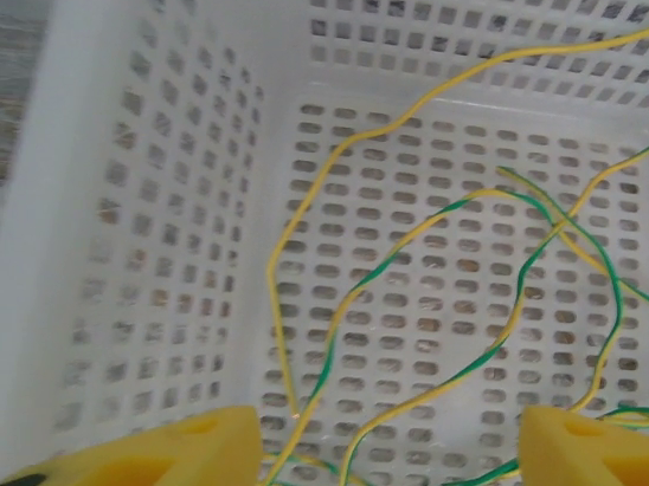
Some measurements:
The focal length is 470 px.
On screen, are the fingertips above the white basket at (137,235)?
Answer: No
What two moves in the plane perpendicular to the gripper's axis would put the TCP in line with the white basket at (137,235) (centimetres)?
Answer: 7 cm to the left, 2 cm up
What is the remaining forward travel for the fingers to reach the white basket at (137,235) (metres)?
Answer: Roughly 0.05 m
